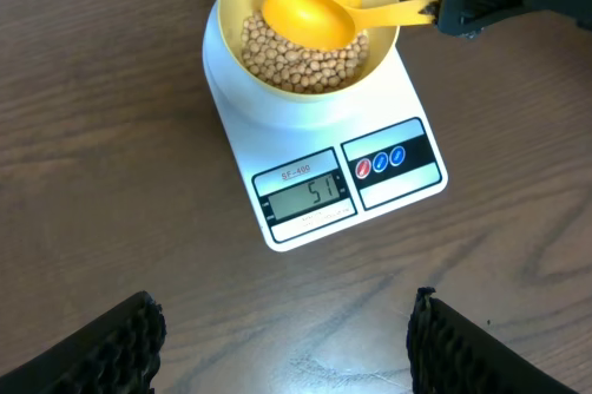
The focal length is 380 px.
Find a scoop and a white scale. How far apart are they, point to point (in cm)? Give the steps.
Scoop: pixel (318, 24), depth ≈ 25.9 cm
White scale: pixel (337, 156), depth ≈ 29.5 cm
Offset in the image plane ≈ 8.9 cm
Depth offset = 29.5 - 25.9 = 3.6 cm
Total distance = √(offset in the image plane² + depth offset²) = √(8.9² + 3.6²) = 9.6 cm
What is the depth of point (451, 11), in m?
0.200
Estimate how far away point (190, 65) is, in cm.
32.6
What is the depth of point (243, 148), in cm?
29.2
